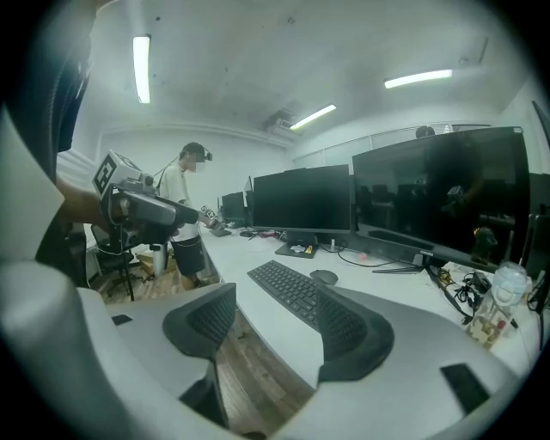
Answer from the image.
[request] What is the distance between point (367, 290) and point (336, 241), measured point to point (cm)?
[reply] Approx. 37.8 cm
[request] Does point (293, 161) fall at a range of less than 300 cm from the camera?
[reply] No
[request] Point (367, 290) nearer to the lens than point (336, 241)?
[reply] Yes
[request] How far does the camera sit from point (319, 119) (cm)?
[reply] Approx. 303.2 cm
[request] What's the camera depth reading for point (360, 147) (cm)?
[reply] Approx. 237.8 cm
